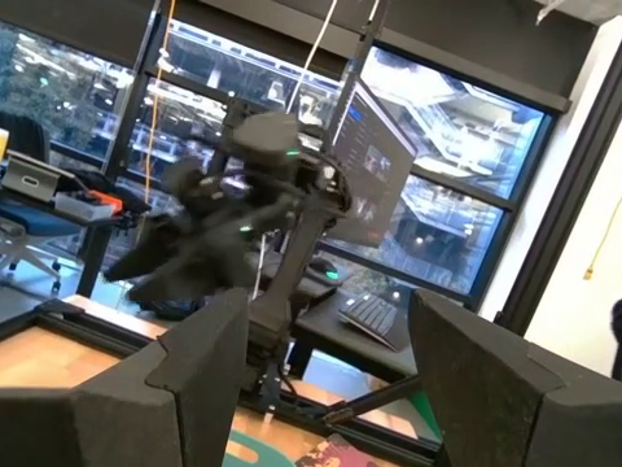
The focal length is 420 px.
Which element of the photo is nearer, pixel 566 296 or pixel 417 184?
pixel 566 296

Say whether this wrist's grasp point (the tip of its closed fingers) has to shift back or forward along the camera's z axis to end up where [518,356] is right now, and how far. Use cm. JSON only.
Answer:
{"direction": "back", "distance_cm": 3.9}

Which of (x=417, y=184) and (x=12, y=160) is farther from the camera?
(x=417, y=184)

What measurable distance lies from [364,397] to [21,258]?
2.96 m

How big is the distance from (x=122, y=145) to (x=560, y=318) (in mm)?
3510

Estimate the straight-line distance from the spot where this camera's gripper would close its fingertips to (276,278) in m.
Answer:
0.61

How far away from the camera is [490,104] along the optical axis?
3.50 metres

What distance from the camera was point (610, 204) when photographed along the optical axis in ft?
9.24

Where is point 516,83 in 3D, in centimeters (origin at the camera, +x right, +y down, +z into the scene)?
(161.5, -118.2, 338.7)

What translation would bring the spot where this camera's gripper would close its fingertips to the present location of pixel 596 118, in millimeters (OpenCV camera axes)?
(425, -193, 542)

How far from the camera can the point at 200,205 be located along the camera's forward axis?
42.4cm

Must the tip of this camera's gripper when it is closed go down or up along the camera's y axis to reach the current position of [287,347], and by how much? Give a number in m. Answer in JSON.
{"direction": "down", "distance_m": 0.170}

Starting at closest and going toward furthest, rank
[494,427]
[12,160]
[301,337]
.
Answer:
[494,427] < [301,337] < [12,160]

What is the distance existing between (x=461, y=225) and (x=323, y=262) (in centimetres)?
249.5

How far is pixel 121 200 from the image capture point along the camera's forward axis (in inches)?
87.88

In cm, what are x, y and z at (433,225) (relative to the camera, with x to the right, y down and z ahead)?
(101.1, -6.9, 354.6)

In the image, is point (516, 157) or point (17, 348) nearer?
point (17, 348)

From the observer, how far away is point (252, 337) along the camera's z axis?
683 millimetres

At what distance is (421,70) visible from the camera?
3480 millimetres

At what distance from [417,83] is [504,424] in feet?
12.27

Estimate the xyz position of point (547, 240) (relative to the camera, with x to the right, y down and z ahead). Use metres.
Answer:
(0.368, 0.011, 0.671)

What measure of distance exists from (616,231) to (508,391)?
3.37 metres

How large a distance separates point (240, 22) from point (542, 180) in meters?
2.74

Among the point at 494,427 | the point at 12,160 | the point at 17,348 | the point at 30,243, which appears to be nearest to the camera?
the point at 494,427

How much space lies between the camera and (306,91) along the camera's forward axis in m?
3.45

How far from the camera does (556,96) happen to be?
339.3 cm

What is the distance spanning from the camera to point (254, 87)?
342.5cm
